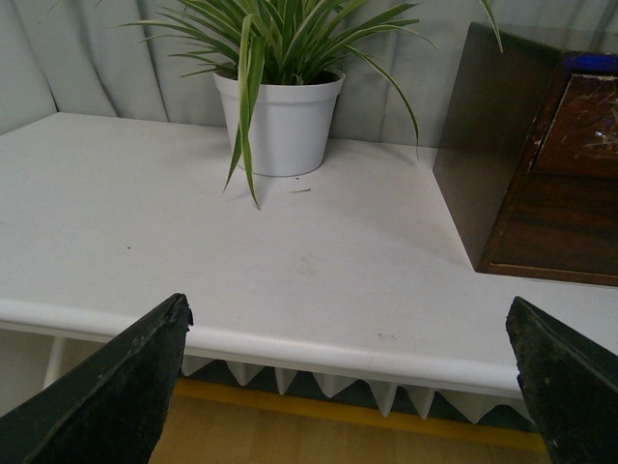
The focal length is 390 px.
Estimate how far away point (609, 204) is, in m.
0.335
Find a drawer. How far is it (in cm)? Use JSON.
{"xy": [580, 147], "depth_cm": 31.2}
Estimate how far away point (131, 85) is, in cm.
71.1
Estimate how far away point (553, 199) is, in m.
0.340
